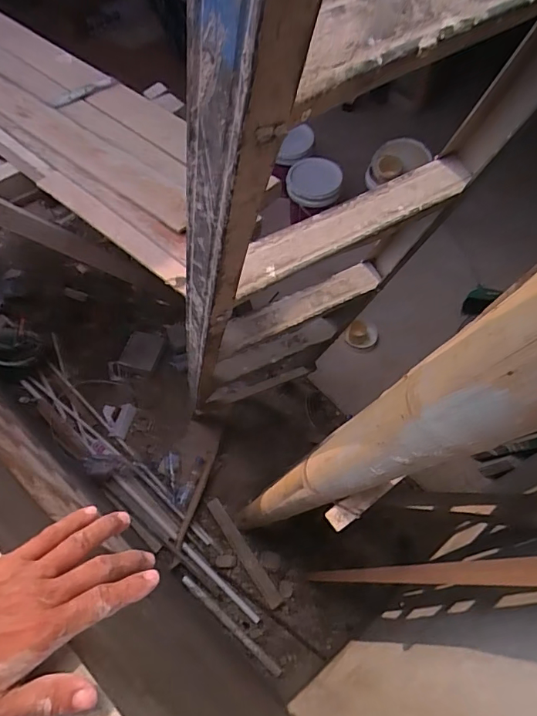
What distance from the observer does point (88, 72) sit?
1186 mm

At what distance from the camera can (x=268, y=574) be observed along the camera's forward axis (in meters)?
1.827

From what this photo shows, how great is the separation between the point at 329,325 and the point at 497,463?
91.4 centimetres

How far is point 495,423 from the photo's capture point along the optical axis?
0.338 metres

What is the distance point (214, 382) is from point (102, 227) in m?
0.555

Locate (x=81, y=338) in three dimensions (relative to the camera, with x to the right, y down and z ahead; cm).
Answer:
(-86.6, -9.1, 226.4)

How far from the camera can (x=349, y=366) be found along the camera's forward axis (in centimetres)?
229.2

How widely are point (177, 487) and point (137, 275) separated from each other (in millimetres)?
941

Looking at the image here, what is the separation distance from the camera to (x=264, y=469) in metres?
1.998

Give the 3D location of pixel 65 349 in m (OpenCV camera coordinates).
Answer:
(-0.909, -0.040, 2.187)

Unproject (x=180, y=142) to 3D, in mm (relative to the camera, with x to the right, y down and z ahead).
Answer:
(-187, -457, 1037)

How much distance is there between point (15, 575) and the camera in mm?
338

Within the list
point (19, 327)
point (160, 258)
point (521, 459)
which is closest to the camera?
point (160, 258)

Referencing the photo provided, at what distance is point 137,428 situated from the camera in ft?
6.880

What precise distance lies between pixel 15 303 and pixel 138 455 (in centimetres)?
98.2

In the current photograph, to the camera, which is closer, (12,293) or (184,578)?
(184,578)

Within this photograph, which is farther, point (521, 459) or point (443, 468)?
point (443, 468)

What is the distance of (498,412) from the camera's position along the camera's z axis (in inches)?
12.82

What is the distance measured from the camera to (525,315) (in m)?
0.274

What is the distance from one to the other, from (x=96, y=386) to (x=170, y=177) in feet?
4.430

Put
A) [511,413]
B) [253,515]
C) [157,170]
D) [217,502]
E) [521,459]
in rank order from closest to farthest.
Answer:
[511,413] < [157,170] < [253,515] < [521,459] < [217,502]

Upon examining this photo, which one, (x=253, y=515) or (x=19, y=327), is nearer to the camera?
(x=253, y=515)

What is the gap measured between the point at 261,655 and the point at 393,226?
1554 millimetres
